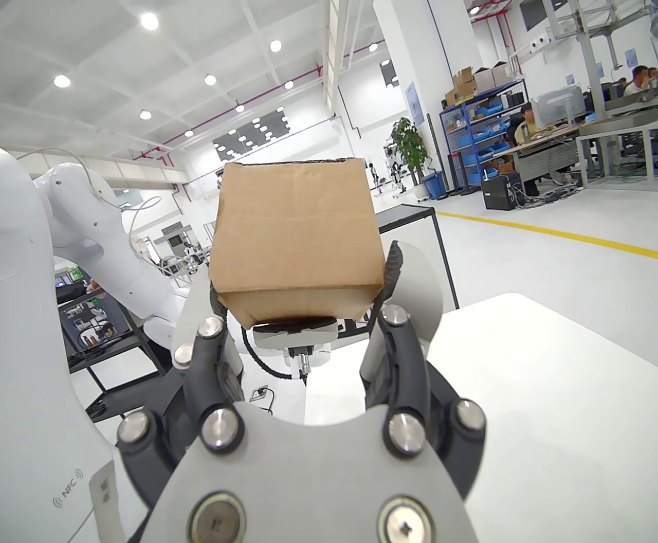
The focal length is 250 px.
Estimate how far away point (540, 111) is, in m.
3.118
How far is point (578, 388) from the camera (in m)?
0.360
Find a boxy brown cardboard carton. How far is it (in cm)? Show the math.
Location: (298, 243)
Endpoints: (212, 246), (379, 239)
Span in the image = √((379 − 212)² + (246 − 239)²) = 167 px
Real span ≈ 7.4 cm
Depth = focal length × real span ÷ span in the image = 250 × 7.4 ÷ 167 = 11.1 cm
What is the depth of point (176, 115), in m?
5.182
